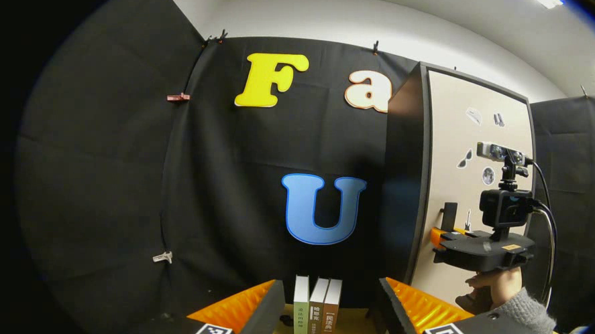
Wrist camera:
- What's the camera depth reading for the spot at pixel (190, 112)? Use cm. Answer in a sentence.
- The camera is 76.9 centimetres from the spot at pixel (190, 112).
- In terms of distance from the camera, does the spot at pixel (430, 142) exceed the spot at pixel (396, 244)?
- nope
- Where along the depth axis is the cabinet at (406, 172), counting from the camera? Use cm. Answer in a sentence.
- The depth is 48.0 centimetres.
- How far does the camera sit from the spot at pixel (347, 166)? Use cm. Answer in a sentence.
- That's 82.3 centimetres.
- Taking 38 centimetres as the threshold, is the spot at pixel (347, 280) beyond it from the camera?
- yep
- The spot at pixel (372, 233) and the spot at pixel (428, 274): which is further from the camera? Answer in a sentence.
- The spot at pixel (372, 233) is further away.
